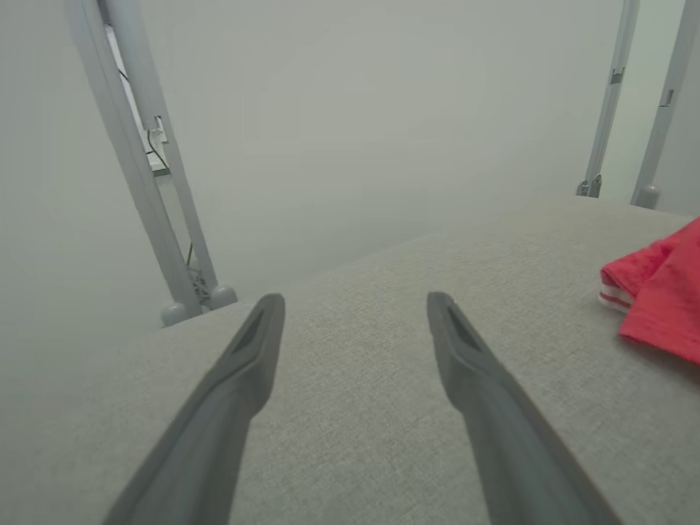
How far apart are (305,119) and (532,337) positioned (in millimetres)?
465

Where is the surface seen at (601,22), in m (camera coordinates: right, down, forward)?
(0.547, -0.522, 0.752)

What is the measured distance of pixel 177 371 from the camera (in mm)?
242

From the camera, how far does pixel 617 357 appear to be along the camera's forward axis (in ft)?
0.667

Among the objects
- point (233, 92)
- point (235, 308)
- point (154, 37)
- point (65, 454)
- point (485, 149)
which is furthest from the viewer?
point (485, 149)

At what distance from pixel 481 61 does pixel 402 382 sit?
67.0cm

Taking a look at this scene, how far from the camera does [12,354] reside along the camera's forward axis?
470 millimetres

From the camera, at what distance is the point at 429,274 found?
0.316 m

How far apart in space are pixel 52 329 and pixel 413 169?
62.6 centimetres

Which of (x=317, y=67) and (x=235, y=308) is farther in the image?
(x=317, y=67)

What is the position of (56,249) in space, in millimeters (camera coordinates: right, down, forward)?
(-373, -17, 455)

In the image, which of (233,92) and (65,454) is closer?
(65,454)

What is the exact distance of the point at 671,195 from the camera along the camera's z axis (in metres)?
0.778

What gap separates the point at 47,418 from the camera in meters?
0.216

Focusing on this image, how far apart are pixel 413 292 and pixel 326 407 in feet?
0.429

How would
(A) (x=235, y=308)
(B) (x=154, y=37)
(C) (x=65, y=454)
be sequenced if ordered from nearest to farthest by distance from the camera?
(C) (x=65, y=454), (A) (x=235, y=308), (B) (x=154, y=37)

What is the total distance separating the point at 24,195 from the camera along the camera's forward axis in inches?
16.50

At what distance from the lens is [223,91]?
49.0cm

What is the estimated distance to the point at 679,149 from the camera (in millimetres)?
741

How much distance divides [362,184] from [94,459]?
1.796ft

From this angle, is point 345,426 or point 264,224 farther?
point 264,224

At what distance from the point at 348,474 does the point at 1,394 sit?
26.4 cm

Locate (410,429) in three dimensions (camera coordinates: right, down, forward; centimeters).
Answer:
(3.0, 8.4, 17.6)
